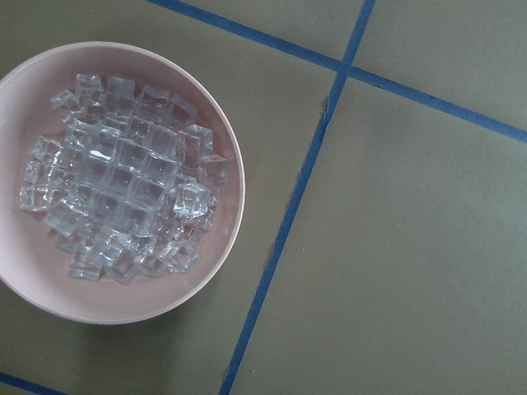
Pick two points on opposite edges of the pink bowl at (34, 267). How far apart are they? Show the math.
Physical size ≈ 20.1 cm
Edges: (122, 44), (122, 322)
Size in pixels = 322 − 44 = 278 px
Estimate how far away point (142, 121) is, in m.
0.317
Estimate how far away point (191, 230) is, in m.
0.333
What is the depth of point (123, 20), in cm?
35.4
